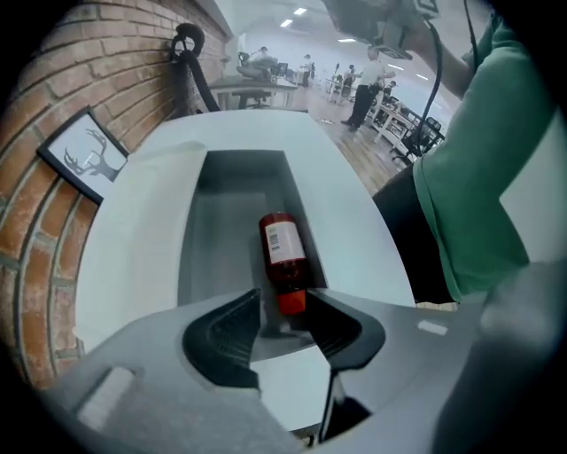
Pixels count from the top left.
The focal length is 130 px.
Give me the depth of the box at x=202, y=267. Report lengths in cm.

14.4 centimetres

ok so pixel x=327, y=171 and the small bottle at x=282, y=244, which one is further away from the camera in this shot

pixel x=327, y=171

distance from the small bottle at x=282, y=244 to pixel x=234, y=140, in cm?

30.7 centimetres

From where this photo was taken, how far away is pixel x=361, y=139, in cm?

220.9 centimetres

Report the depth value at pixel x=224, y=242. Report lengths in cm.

16.5 centimetres

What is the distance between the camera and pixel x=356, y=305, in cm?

7.1 centimetres

